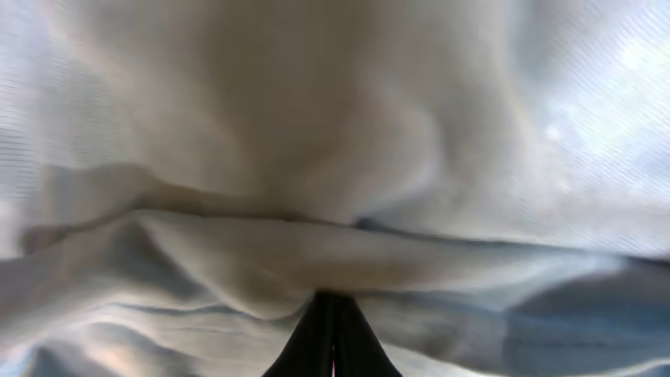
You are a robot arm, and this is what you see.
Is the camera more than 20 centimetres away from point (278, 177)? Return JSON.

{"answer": false}

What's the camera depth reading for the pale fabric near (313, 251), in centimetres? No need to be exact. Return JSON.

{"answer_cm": 9}

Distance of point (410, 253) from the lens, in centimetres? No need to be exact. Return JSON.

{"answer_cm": 9}

